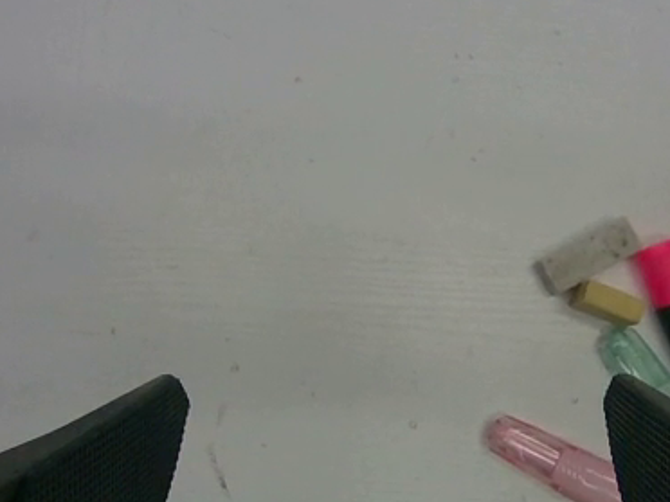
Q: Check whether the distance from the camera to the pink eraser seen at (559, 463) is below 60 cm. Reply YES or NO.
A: YES
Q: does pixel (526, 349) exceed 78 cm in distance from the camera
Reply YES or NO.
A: NO
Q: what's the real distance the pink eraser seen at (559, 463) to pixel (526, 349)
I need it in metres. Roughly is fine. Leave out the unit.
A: 0.06
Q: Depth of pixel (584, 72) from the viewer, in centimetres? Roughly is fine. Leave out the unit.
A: 39
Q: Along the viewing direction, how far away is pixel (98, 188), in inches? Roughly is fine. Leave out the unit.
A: 15
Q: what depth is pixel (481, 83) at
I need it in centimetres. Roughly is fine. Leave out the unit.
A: 38
